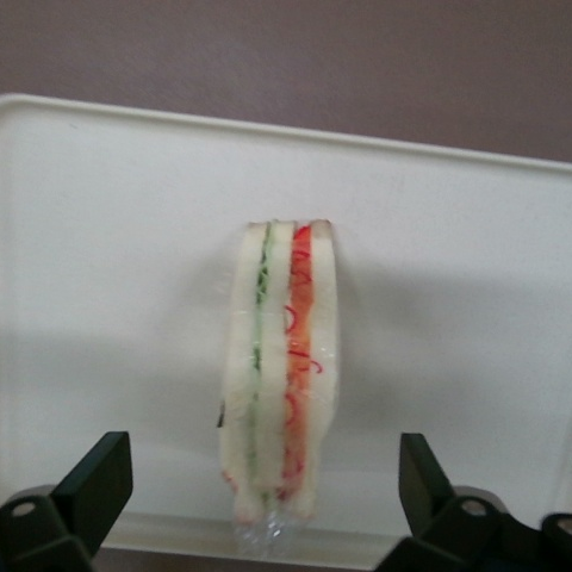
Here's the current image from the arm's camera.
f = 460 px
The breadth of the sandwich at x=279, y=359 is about 2.0 inches.
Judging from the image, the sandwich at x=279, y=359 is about 5.6 inches long.
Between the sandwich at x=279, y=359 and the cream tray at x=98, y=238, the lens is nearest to the sandwich.
